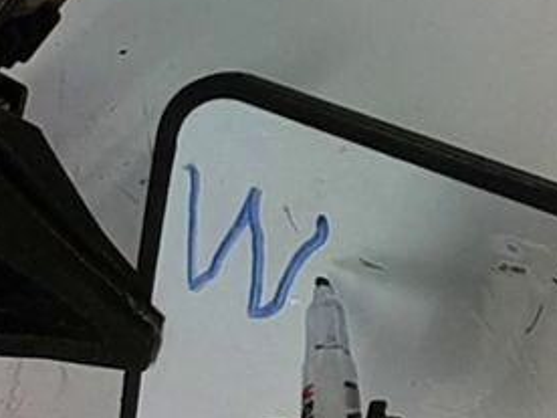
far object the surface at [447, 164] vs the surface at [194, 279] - the surface at [194, 279]
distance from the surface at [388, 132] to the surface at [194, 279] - 6.6 cm
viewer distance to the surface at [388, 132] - 14.8 cm
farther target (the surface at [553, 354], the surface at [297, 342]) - the surface at [297, 342]
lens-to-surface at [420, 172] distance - 14.7 cm
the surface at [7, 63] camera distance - 18.1 cm
